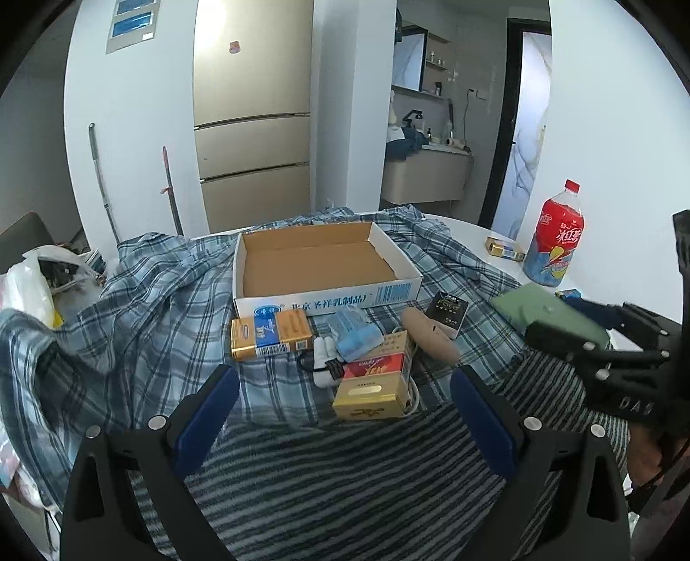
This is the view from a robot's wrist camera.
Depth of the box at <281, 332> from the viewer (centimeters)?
27.1 cm.
